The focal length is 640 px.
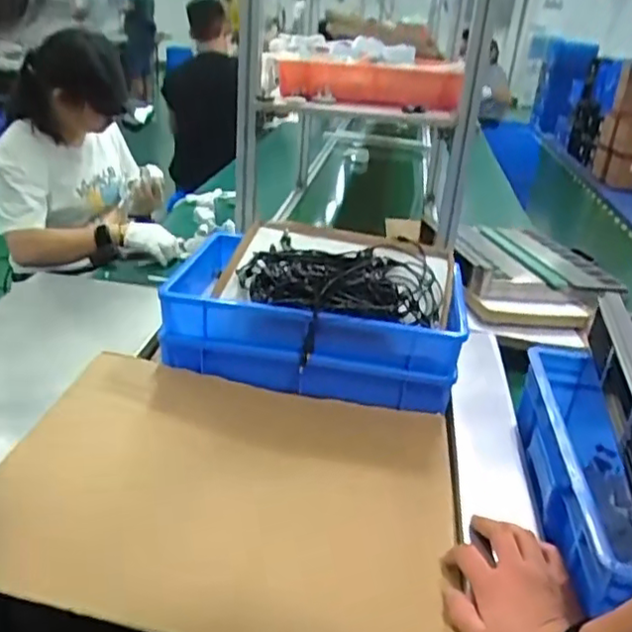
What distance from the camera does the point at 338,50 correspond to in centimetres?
140.4

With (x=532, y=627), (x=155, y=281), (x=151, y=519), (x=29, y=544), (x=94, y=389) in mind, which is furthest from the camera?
(x=155, y=281)

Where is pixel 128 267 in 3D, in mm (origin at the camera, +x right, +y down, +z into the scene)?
(-433, -111, 1473)

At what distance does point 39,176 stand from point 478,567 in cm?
126.5

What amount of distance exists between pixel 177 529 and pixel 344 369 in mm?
304

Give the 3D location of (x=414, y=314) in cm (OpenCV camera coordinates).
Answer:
(14.8, -0.2, 95.9)

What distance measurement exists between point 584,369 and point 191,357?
0.555 meters

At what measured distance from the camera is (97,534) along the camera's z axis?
685 millimetres

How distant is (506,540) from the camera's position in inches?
25.14

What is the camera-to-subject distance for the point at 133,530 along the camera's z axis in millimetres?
699

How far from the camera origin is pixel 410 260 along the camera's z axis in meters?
1.051

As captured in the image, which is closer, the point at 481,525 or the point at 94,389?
the point at 481,525

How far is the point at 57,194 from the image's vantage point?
59.08 inches

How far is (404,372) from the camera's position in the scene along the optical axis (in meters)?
0.881

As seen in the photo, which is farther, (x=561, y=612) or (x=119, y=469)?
(x=119, y=469)

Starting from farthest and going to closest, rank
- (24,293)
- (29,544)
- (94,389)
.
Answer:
(24,293) > (94,389) > (29,544)

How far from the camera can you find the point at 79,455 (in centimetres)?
76.3

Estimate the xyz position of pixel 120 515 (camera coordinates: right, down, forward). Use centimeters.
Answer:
(-21.9, 22.3, 71.5)

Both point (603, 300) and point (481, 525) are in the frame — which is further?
point (603, 300)

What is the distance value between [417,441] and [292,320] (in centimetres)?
23.5

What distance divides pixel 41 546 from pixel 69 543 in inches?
1.22

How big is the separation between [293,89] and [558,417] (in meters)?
0.806

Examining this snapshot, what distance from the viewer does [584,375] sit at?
0.893m
